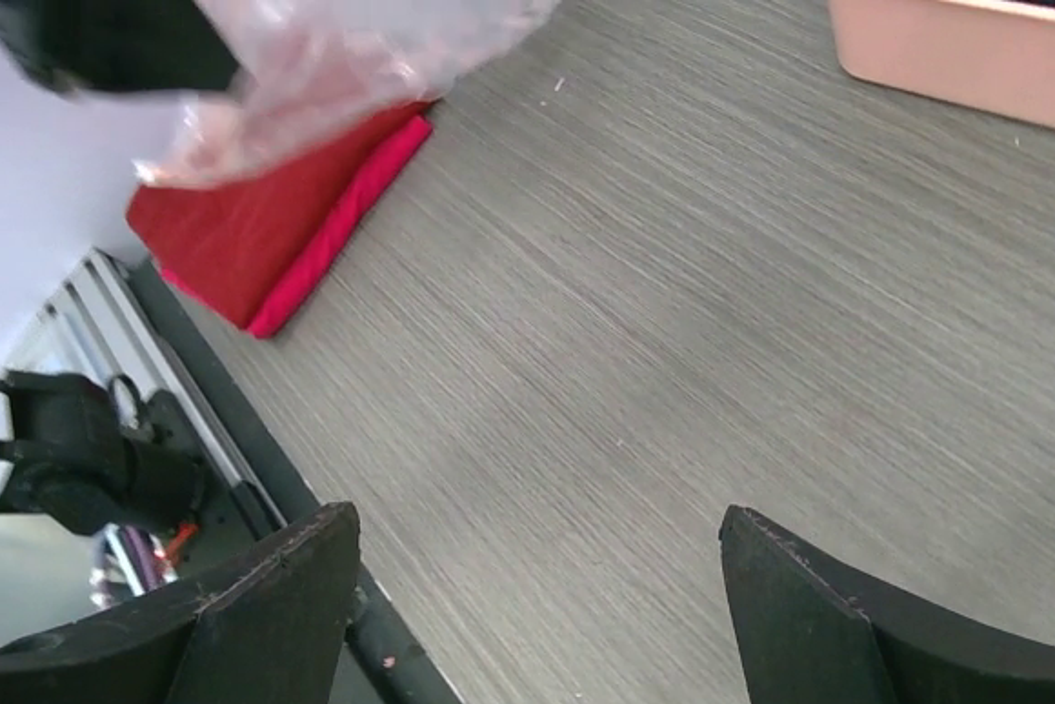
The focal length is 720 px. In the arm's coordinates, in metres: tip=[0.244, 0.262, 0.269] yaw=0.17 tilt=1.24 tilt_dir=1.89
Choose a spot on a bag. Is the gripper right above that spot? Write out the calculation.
Bag: at (270, 110)
Going straight down, the gripper lands at: (740, 618)
Gap right in the picture ≈ -0.176 m
Gap up in the picture ≈ 0.230 m
Picture right, in the arm's axes = (cos(yaw), sin(yaw)) = (cos(0.17), sin(0.17)) = (0.986, 0.169)
Picture up, in the arm's axes = (-sin(yaw), cos(yaw)) = (-0.169, 0.986)
Move = gap right · picture right + gap up · picture up = -0.176 · (0.986, 0.169) + 0.230 · (-0.169, 0.986) = (-0.212, 0.197) m
Goal = tip + move = (0.244, 0.262) + (-0.212, 0.197) = (0.032, 0.459) m
Length of the move = √((-0.212)² + 0.197²) = 0.289 m
Lined up (within 0.02 m)? 0.289 ≥ 0.02, so no
